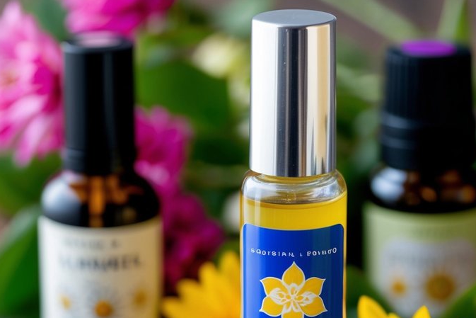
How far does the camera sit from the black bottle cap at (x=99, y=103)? 42.0 centimetres
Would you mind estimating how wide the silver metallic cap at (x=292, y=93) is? 1.5 centimetres
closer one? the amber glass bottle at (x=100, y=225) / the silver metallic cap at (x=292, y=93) The silver metallic cap
